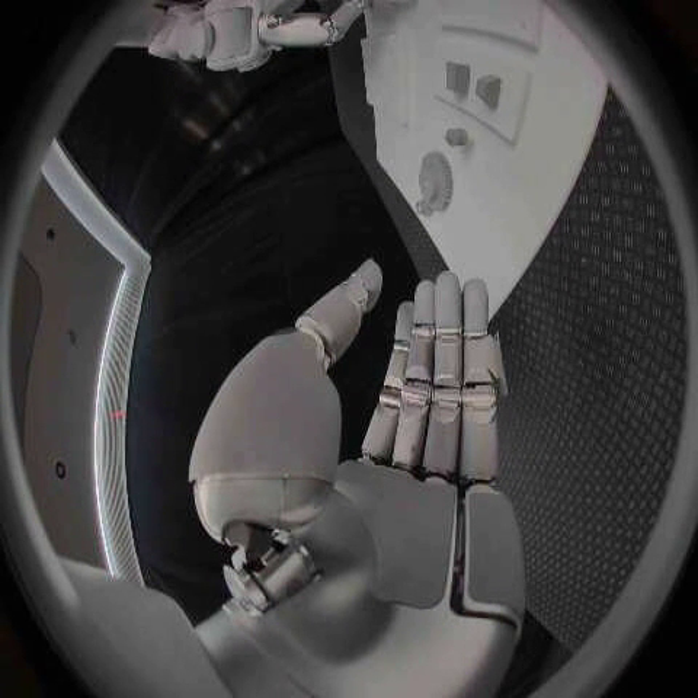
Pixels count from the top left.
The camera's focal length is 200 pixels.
(1) Tell me which of the spot at pixel (484,269) and the spot at pixel (266,262) is more distant from the lens.
Solution: spot at pixel (266,262)
(2) Looking at this photo, is the spot at pixel (210,169) farther from the camera than the spot at pixel (500,188)? (yes/no)
Solution: Yes
(3) Is it the spot at pixel (221,303) or the spot at pixel (479,205) that's closer to the camera?
Solution: spot at pixel (479,205)
